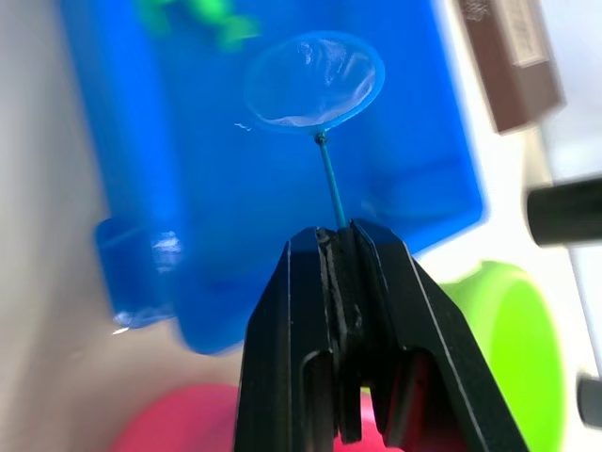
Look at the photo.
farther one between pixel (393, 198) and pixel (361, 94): pixel (393, 198)
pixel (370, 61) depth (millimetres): 184
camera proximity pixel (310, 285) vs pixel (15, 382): pixel (310, 285)
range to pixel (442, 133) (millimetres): 223
